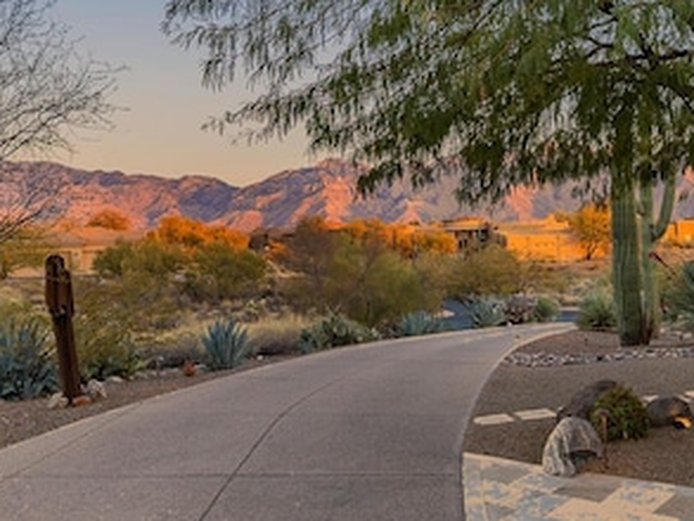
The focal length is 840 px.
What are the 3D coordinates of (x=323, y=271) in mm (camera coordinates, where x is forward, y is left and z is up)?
(21503, 563, -235)

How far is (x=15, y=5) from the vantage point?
29.6 ft

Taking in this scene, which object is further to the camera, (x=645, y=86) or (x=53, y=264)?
(x=53, y=264)

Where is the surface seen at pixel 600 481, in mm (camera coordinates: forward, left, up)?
(5467, -1639, -1415)

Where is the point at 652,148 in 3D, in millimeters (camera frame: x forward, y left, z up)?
(6187, -2320, 852)

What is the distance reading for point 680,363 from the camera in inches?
398

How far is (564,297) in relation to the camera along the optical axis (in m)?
28.4

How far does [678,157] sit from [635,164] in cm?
35

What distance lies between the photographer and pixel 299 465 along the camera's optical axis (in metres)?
6.06

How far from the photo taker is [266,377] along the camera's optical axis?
10.2 m

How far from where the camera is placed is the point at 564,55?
5.17 meters

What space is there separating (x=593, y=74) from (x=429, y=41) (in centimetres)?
110

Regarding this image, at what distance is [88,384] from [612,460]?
5961 mm

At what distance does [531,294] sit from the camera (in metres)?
28.4

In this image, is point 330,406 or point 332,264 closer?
point 330,406

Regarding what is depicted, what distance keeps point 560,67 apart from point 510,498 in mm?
2714

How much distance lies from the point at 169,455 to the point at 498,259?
71.3ft

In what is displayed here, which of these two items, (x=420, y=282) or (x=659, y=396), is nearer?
(x=659, y=396)

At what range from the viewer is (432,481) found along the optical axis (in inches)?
222

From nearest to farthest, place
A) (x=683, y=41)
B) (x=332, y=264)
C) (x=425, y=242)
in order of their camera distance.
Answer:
(x=683, y=41) → (x=332, y=264) → (x=425, y=242)

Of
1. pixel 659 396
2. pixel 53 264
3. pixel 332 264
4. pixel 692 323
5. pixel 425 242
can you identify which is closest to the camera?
pixel 659 396

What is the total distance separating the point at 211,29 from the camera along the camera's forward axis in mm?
5943

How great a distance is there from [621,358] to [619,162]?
18.3 feet
